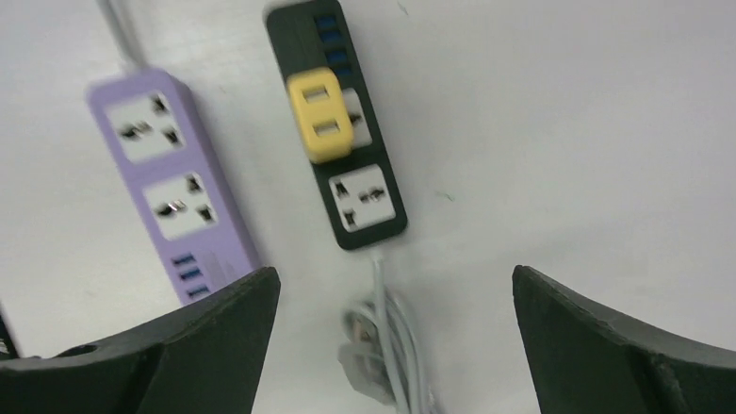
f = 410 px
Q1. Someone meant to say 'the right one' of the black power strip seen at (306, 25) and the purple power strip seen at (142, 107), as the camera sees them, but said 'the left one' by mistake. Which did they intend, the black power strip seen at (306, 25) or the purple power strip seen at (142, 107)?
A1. The black power strip

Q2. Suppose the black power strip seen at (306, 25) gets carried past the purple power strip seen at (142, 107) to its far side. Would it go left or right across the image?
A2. Left

